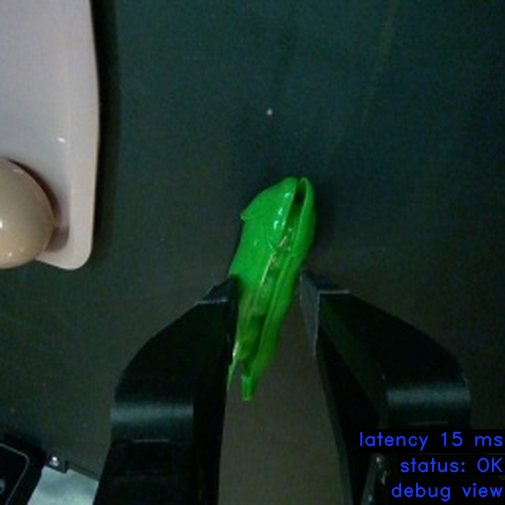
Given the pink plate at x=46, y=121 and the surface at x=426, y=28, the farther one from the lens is the pink plate at x=46, y=121.
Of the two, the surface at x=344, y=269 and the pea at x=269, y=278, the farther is the surface at x=344, y=269.
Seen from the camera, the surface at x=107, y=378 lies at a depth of 0.237 meters.
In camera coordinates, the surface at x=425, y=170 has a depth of 0.142 meters.
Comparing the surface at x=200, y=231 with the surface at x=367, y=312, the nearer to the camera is the surface at x=367, y=312.
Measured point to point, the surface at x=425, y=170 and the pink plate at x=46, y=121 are 0.193 meters apart.
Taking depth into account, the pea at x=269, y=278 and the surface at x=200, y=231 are 0.055 meters apart.
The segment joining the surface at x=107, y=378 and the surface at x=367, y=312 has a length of 0.211 meters.
